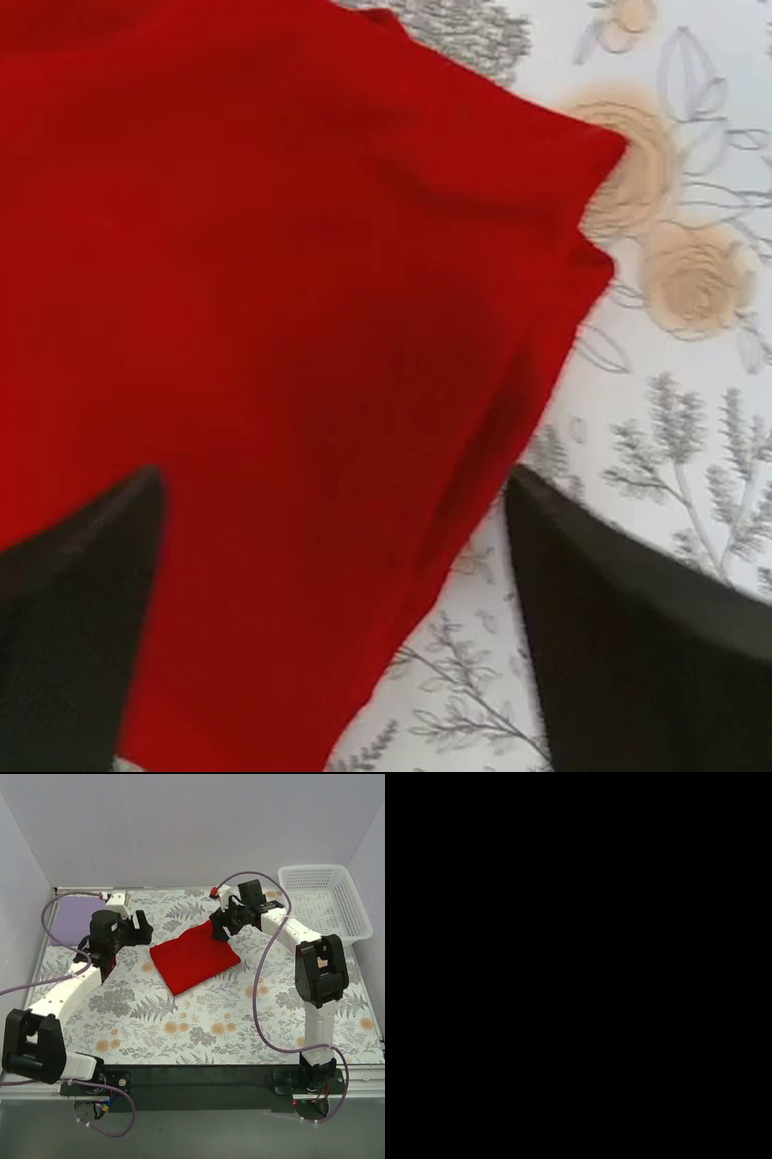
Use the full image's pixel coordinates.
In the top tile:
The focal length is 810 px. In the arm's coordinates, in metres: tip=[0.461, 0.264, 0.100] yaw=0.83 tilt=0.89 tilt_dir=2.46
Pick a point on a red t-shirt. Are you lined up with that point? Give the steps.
Red t-shirt: pixel (95, 226)
Spot straight below the gripper: (355, 453)
Offset right in the picture: about -0.071 m
Offset up in the picture: about 0.061 m
Picture right, in the arm's axes = (cos(yaw), sin(yaw)) = (cos(0.83), sin(0.83)) = (0.675, 0.738)
Picture up, in the arm's axes = (-sin(yaw), cos(yaw)) = (-0.738, 0.675)
Move = offset right * picture right + offset up * picture up = -0.071 * (0.675, 0.738) + 0.061 * (-0.738, 0.675) = (-0.093, -0.011) m
Target = tip + move = (0.461, 0.264) + (-0.093, -0.011) = (0.368, 0.253) m
Distance to move = sqrt((-0.093)^2 + (-0.011)^2) = 0.094 m
Lined up (within 0.02 m)? 0.094 >= 0.02, so no
